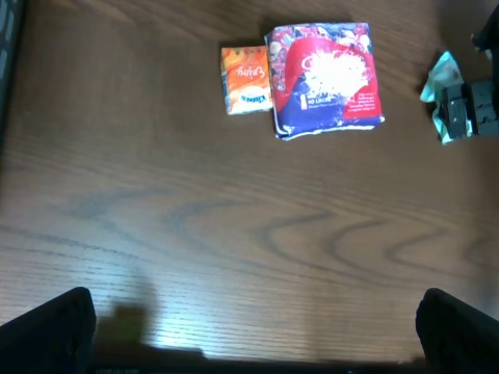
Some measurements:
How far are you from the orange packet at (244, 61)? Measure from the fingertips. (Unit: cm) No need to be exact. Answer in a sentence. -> The Euclidean distance from the gripper fingertips to the orange packet at (244, 61) is 34 centimetres.
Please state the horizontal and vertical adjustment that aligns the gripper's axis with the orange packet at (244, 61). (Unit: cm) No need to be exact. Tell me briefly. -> The gripper should go 1 centimetre left and 3 centimetres up.
